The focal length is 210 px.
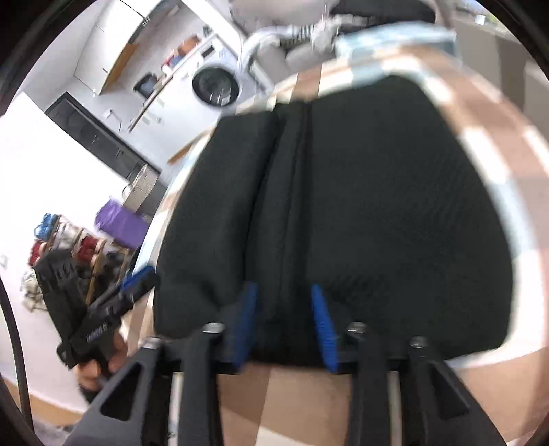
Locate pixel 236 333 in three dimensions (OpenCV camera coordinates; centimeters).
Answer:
(-1.8, 3.9, 7.7)

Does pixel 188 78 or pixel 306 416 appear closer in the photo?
pixel 306 416

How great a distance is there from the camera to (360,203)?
0.508 feet

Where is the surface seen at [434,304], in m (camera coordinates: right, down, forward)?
(0.093, 0.041, 0.098)

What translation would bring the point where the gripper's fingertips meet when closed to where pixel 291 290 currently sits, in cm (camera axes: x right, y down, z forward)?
(0.6, 0.2, 2.0)

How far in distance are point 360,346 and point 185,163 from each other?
534 mm

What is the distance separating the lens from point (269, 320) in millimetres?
147

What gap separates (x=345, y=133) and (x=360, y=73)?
23.2cm

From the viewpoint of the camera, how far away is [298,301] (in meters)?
0.15

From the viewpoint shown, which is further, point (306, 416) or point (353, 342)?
point (306, 416)

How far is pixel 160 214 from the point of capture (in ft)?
1.27

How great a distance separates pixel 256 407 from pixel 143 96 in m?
3.06

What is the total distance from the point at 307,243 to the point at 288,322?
0.204 feet

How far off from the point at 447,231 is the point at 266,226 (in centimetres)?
14.6

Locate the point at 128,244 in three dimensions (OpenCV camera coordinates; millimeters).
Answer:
(-1238, 62, 1359)

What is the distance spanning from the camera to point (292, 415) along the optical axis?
0.12 metres

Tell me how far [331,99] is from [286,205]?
0.19 metres

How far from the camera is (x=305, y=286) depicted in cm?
14.9

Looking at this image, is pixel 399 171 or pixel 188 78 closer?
pixel 399 171

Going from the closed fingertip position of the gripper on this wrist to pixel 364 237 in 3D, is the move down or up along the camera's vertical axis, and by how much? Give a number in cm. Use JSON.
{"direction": "up", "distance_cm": 3.6}

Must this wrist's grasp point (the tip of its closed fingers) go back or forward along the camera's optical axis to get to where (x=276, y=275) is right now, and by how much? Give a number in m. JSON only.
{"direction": "forward", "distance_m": 0.028}

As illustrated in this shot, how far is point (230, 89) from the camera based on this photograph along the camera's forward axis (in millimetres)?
1634

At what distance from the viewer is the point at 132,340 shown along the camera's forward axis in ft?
0.87

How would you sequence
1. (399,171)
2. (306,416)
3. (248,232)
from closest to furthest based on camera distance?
(306,416) → (399,171) → (248,232)

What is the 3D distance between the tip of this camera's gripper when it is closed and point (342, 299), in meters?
0.04

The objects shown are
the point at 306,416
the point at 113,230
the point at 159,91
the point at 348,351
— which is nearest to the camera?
the point at 348,351
